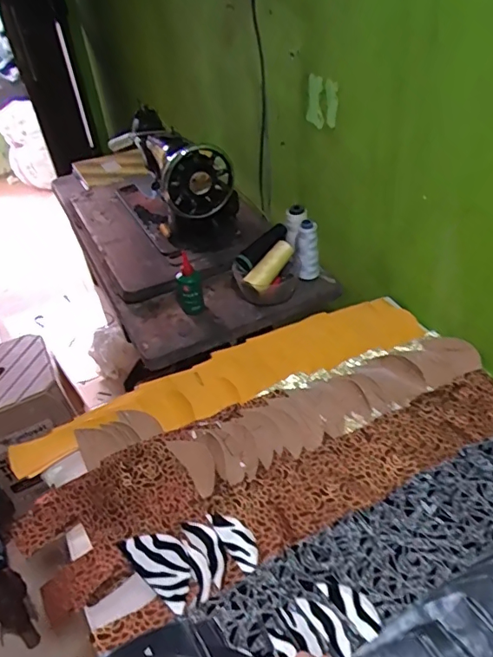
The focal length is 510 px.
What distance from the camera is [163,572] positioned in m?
0.56

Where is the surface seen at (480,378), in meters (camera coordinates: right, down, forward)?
(0.333, 0.071, 0.728)

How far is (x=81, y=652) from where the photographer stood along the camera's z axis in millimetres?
1195

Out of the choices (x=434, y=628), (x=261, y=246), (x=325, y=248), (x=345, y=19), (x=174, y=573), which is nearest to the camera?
(x=434, y=628)

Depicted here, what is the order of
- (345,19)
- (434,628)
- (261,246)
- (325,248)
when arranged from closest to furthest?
(434,628) → (345,19) → (261,246) → (325,248)

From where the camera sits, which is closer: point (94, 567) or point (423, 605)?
point (423, 605)

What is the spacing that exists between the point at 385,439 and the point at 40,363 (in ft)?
3.53

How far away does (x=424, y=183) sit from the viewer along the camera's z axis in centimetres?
74.8

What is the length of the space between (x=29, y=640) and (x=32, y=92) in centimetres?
213.5

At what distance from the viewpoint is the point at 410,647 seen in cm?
46.5

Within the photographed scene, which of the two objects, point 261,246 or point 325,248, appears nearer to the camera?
point 261,246

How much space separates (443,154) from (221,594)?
0.63 m

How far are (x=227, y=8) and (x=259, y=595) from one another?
3.694ft

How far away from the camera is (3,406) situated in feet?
4.16

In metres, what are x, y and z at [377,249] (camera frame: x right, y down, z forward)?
(0.231, -0.140, 0.904)

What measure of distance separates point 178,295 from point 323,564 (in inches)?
22.16

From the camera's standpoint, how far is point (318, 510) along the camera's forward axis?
602 mm

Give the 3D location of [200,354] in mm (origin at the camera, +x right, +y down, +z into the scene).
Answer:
(-79, 46, 890)

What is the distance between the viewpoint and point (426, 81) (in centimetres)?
68.4

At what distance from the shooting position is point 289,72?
1.00m

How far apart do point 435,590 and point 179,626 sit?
26.0 centimetres

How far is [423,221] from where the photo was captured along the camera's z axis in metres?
0.78

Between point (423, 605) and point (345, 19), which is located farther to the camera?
point (345, 19)
